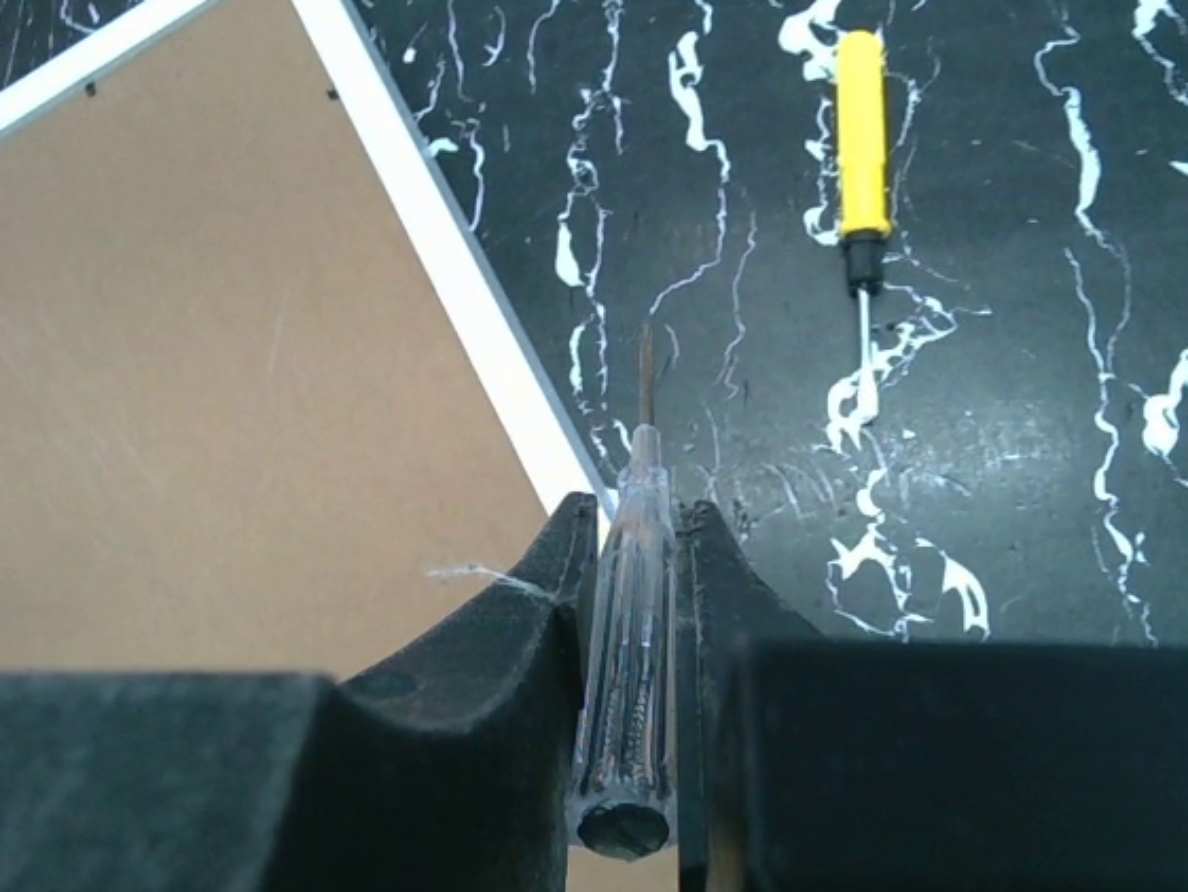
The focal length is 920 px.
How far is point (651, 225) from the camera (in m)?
0.360
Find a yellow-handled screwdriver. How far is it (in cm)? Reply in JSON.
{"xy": [858, 45], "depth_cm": 34.3}
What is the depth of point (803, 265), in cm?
34.6
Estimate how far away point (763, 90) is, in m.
0.363
